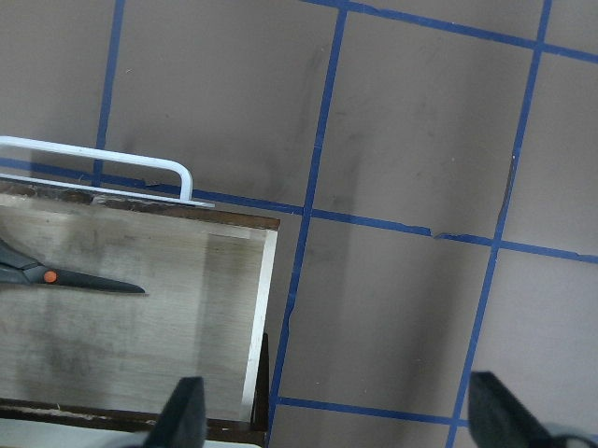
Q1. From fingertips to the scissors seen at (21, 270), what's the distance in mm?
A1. 339 mm.

